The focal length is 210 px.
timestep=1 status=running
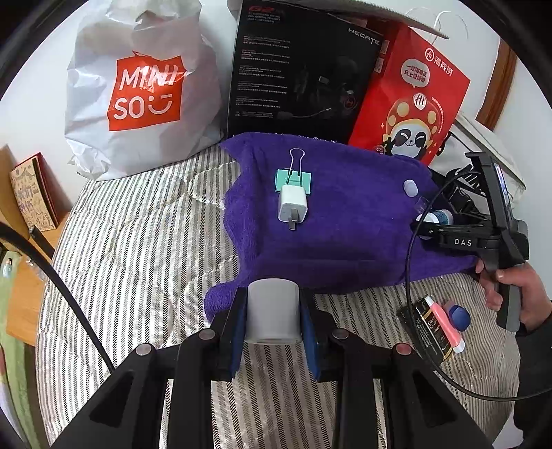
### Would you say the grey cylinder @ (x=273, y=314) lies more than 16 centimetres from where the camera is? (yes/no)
no

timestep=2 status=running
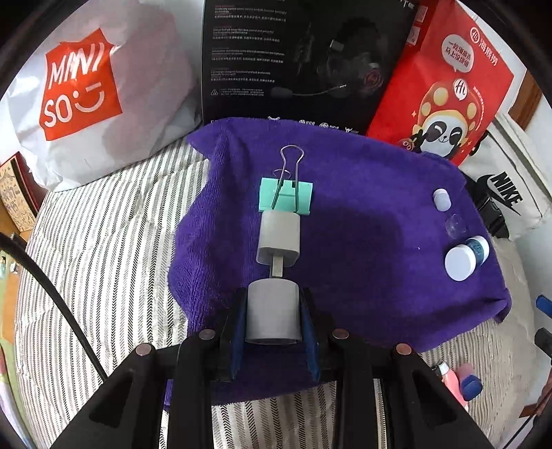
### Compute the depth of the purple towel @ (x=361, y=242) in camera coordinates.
16.8 centimetres

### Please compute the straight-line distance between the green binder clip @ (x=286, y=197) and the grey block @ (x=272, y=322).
10.0 centimetres

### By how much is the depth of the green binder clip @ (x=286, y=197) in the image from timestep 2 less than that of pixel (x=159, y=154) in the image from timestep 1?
6.4 centimetres

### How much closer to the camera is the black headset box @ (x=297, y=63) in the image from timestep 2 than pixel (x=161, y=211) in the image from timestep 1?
5.6 centimetres

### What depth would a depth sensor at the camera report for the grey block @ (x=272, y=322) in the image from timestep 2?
9.5 centimetres

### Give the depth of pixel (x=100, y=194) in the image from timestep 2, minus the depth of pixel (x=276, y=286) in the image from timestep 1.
5.7 centimetres

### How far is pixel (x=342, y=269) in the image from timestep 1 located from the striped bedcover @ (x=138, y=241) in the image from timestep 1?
19.1 centimetres

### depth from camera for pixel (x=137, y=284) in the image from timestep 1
15.9 centimetres

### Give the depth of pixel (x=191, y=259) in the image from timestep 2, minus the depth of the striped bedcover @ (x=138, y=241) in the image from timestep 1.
-7.5 centimetres

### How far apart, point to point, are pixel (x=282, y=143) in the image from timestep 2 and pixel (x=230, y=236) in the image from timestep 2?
11.1 centimetres

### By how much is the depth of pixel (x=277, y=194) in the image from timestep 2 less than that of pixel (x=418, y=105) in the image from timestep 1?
9.1 centimetres

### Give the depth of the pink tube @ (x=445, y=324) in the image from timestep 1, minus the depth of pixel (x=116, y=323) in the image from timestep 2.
4.7 centimetres

